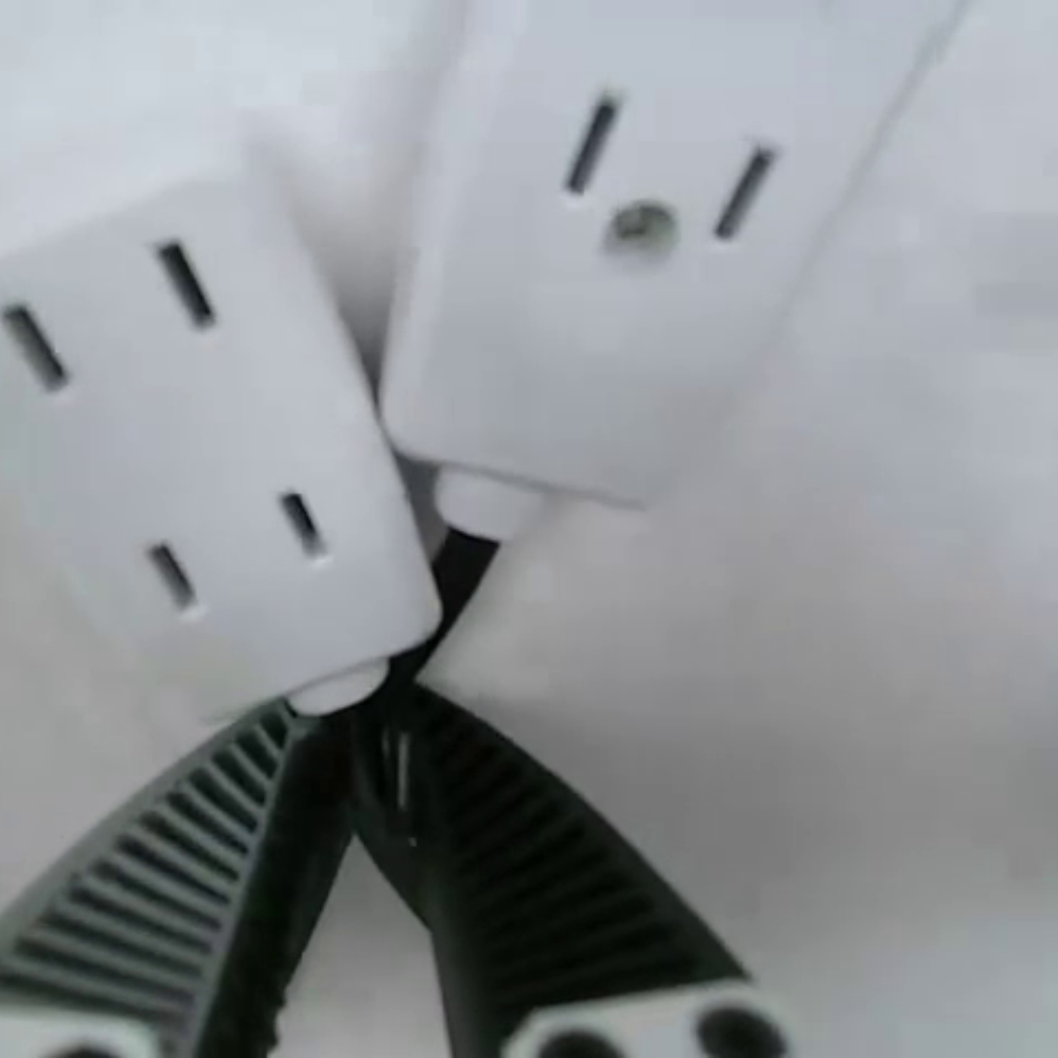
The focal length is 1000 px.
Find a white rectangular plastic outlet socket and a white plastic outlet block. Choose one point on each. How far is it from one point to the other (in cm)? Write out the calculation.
White rectangular plastic outlet socket: at (126, 331), depth ~ 6.9 cm
White plastic outlet block: at (644, 164), depth ~ 6.9 cm
Difference in the image plane ~ 3.7 cm
Depth difference = 6.9 - 6.9 = 0.0 cm
Straight-line distance = sqrt(difference in the image plane**2 + depth difference**2) = sqrt(3.7**2 + 0.0**2) = 3.7 cm
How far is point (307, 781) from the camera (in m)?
0.104
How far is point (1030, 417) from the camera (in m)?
0.099
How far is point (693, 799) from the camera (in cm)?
12.6
